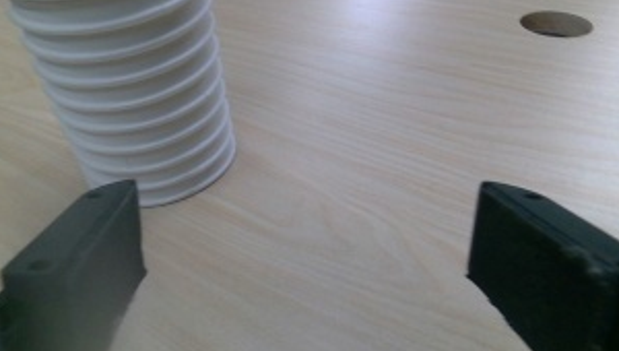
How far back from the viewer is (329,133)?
0.268m

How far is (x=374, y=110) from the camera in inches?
11.23

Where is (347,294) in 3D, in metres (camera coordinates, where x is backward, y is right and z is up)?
(-0.185, 0.015, -0.048)

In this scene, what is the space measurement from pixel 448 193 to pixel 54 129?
0.244 metres

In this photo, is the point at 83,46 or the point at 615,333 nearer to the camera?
the point at 615,333

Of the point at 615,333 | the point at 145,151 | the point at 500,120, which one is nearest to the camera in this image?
the point at 615,333

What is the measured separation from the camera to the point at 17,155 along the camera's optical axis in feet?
0.848

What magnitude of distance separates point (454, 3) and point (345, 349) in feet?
1.126

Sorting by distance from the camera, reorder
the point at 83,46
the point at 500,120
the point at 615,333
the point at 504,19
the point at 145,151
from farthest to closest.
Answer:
the point at 504,19, the point at 500,120, the point at 145,151, the point at 83,46, the point at 615,333

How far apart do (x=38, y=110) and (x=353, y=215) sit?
0.235 meters

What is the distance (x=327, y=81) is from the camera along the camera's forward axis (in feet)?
1.026

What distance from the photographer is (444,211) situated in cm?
21.9

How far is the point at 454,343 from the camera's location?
169mm

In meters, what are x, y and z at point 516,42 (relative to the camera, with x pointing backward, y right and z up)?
(-0.349, 0.153, 0.099)

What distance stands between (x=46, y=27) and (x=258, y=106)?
0.147 meters

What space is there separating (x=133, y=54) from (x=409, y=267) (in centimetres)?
14.4

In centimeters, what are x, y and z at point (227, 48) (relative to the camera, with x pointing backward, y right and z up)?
(-35.6, -6.6, 10.2)

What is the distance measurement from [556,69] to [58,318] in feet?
1.111

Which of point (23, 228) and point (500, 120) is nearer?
point (23, 228)

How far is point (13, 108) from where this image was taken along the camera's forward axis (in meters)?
0.300

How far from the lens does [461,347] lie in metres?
0.168

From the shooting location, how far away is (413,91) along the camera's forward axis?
0.986ft

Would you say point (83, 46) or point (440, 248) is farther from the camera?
point (440, 248)
